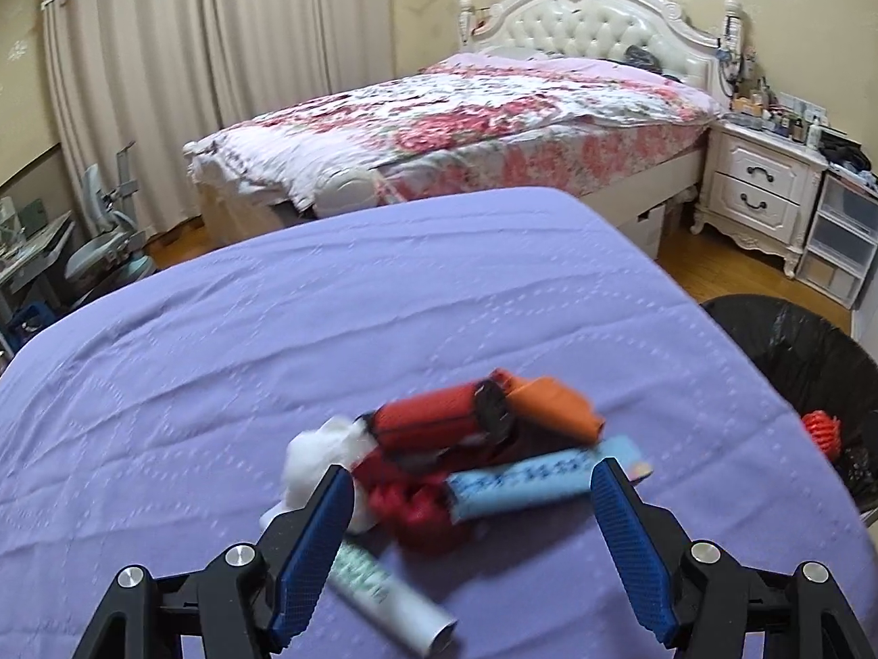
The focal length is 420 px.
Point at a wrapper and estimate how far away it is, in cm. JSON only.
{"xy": [534, 483], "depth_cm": 14.1}
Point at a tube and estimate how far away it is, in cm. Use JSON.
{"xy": [399, 602], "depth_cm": 11.8}
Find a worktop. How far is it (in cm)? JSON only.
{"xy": [262, 350], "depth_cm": 23.9}
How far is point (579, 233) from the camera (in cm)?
31.8
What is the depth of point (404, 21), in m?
2.353
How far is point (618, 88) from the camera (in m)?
1.178
